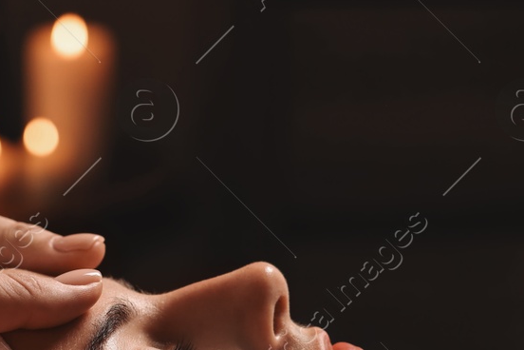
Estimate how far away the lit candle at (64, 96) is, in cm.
205.5
